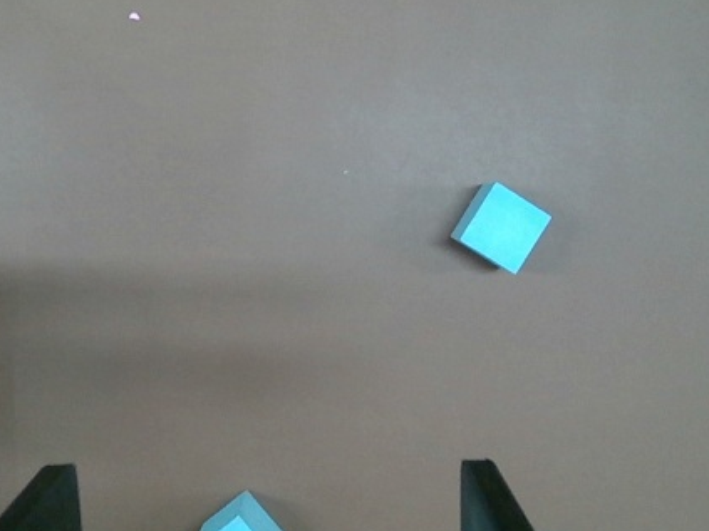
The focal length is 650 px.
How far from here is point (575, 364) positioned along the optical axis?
2.127 feet

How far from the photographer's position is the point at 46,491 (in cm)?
13.4

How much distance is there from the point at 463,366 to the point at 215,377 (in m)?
0.246

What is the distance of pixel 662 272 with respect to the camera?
63.9 cm

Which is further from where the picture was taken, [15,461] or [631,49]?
[15,461]

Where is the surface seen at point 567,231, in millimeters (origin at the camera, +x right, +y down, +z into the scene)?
(203, -33, 635)

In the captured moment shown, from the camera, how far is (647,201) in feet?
2.073

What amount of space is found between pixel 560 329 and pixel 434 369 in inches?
5.01

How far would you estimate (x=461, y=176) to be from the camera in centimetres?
62.9

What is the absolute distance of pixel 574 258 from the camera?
637 mm

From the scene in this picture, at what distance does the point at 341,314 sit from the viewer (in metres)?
0.642

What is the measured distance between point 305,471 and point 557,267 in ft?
1.048

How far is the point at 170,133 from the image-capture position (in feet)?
2.042

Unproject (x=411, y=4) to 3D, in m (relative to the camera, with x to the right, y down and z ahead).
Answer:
(0.054, -0.250, 0.611)

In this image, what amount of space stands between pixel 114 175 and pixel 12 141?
0.110 m

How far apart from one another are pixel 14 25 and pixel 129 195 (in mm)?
204

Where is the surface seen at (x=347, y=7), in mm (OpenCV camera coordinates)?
(-7, -248, 611)

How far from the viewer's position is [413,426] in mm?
654

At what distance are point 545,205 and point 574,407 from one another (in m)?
0.200
